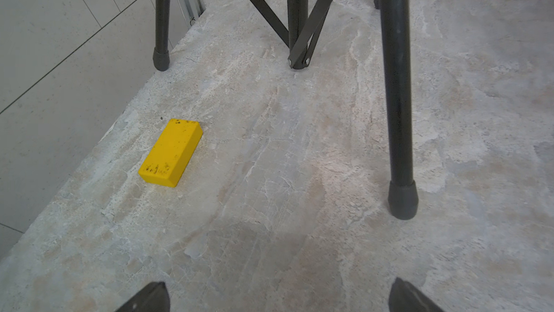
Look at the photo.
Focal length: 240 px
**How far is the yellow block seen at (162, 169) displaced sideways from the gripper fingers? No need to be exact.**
left: 10 cm

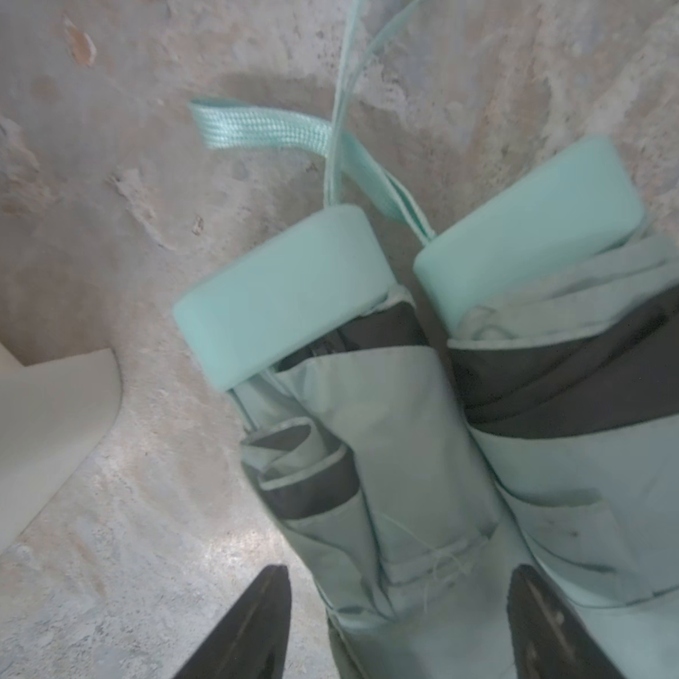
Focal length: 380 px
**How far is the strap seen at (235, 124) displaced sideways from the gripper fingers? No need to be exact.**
left: 5 cm

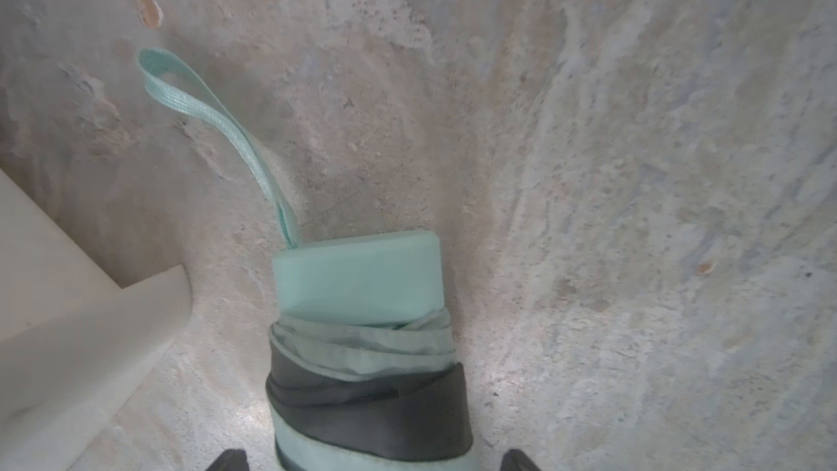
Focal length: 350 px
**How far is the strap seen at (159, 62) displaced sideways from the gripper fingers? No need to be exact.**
left: 7 cm

